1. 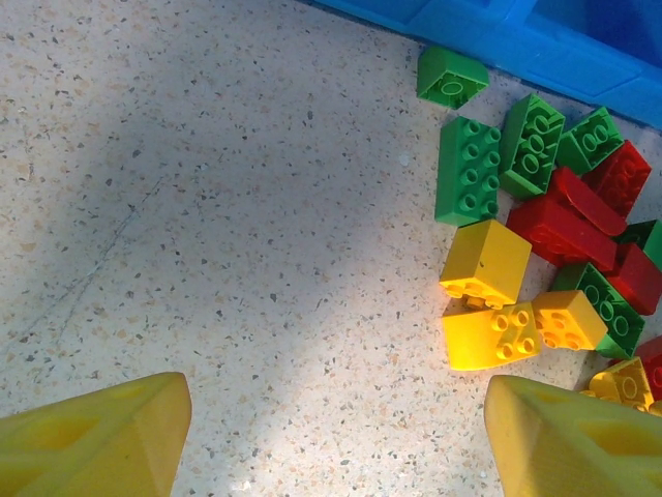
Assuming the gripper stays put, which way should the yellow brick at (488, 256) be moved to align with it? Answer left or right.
left
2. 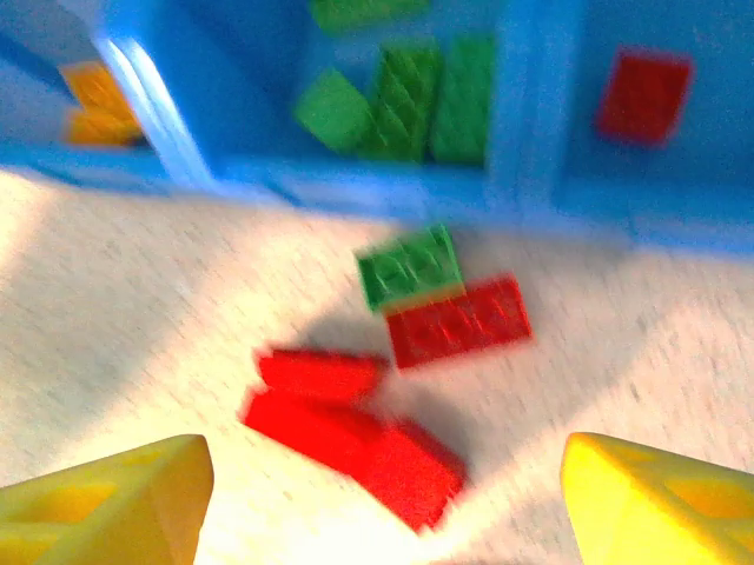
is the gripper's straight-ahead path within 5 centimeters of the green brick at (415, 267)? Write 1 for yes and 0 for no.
1
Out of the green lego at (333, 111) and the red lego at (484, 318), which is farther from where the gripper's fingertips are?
the green lego
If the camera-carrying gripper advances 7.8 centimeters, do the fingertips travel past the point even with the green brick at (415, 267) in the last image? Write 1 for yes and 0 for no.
0
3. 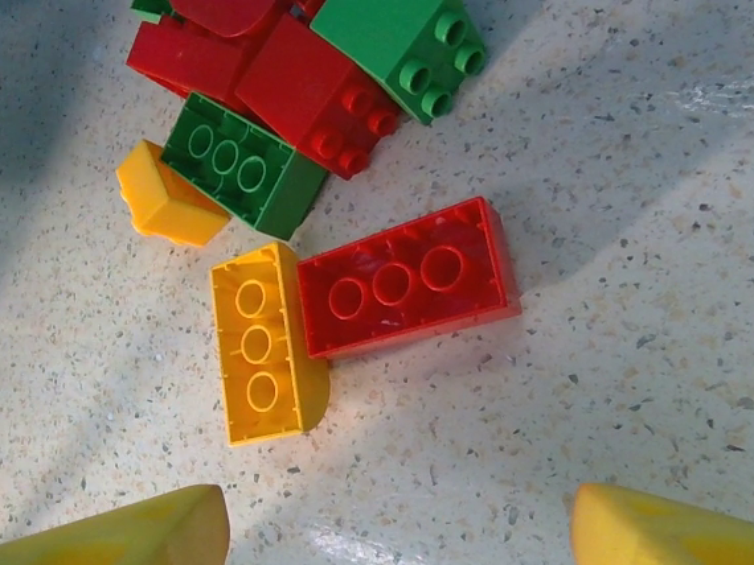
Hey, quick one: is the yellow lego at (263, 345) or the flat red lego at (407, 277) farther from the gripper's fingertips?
the yellow lego
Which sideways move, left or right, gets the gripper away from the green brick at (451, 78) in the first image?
left
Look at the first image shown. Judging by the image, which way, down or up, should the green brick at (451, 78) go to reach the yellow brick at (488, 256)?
down
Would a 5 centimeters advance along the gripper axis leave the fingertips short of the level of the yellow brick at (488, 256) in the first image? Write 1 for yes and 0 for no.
1
